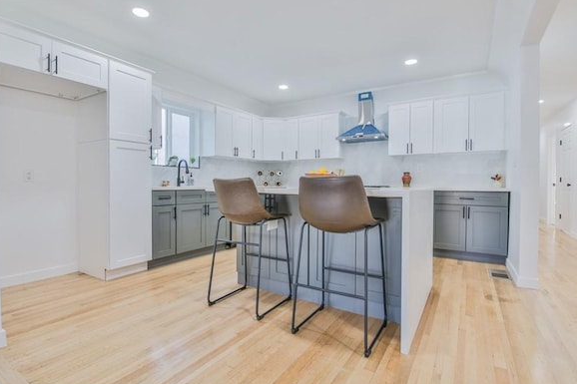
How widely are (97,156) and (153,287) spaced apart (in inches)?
57.7

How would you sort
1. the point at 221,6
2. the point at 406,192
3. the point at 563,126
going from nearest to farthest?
the point at 406,192 → the point at 221,6 → the point at 563,126

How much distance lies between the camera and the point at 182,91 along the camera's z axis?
4217 millimetres

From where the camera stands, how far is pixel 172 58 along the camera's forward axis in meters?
3.89

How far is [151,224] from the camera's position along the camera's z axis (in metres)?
3.39

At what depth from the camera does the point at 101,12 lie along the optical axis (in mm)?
2821

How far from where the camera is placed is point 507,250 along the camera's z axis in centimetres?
368

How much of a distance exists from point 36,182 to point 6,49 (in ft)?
4.16

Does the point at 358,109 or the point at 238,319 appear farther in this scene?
the point at 358,109

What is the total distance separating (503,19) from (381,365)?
126 inches

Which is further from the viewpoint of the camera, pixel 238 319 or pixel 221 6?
pixel 221 6

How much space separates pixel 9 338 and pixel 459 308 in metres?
3.11

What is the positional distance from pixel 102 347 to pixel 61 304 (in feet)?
3.11

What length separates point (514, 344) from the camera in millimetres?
1838

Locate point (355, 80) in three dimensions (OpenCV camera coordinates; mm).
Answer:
(1041, -1736, 4746)

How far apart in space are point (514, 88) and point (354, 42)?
1.74m

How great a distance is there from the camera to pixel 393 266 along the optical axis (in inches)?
82.2

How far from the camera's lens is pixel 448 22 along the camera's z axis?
120 inches

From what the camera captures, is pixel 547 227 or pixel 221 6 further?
pixel 547 227

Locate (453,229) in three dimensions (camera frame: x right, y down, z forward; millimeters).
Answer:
(2144, 494, 4011)

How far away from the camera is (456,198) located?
3.99 meters

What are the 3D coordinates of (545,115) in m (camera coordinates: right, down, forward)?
(5.79, -1.74, 7.01)

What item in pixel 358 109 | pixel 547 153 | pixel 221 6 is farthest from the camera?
pixel 547 153
